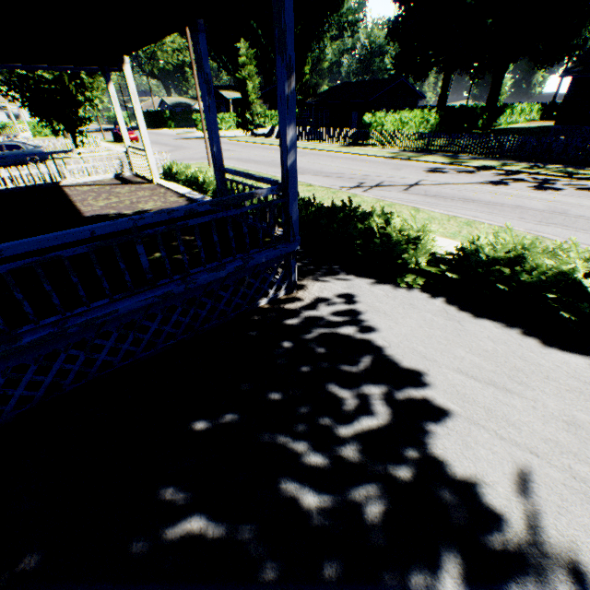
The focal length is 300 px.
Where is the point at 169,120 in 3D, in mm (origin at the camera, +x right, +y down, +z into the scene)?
(-23394, -32478, 54844)

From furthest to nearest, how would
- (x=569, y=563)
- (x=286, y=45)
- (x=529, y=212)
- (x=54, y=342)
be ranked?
(x=529, y=212) > (x=286, y=45) > (x=54, y=342) > (x=569, y=563)

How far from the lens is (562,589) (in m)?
2.25

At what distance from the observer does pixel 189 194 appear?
8.63 meters

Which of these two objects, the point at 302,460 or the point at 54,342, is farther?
the point at 54,342

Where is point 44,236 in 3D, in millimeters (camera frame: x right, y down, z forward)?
(-2658, -622, 3133)

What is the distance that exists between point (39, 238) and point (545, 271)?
6838 millimetres

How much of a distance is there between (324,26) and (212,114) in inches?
2918

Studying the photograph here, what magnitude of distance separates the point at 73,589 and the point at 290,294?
4558 millimetres

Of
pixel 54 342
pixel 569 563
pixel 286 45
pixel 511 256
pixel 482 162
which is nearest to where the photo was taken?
pixel 569 563

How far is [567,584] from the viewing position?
2.27 meters

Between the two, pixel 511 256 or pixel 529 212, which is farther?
pixel 529 212

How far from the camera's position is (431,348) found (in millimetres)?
4484

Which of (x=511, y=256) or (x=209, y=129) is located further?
(x=209, y=129)

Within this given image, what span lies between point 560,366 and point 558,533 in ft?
7.75

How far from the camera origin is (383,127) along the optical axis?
24219mm

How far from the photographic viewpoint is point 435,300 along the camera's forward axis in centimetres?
556

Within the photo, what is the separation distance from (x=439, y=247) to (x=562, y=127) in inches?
1189

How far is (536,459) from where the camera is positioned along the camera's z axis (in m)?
3.06

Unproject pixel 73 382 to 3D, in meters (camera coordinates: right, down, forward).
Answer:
(-2.96, 1.16, 3.94)

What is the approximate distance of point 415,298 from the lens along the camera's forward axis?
5.63 metres

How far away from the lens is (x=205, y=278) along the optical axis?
436cm

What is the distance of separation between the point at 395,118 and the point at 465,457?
29.2m
